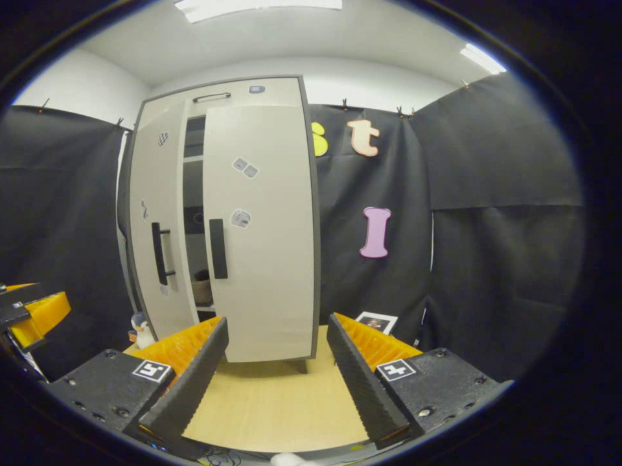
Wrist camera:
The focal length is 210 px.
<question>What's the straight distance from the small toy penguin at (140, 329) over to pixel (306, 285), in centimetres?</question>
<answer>around 64.2 cm</answer>
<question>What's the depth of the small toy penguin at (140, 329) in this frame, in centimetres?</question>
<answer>around 47.1 cm</answer>
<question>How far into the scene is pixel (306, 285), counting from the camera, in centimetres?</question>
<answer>around 49.4 cm</answer>
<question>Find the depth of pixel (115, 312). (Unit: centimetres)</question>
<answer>around 68.3 cm</answer>
